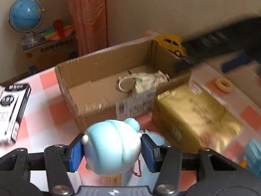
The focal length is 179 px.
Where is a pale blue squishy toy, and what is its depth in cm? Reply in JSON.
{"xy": [113, 147], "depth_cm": 11.6}
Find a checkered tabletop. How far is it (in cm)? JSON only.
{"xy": [44, 107], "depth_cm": 35.3}
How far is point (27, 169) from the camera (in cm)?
7.8
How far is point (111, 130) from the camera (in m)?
0.123
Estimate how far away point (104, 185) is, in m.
0.238
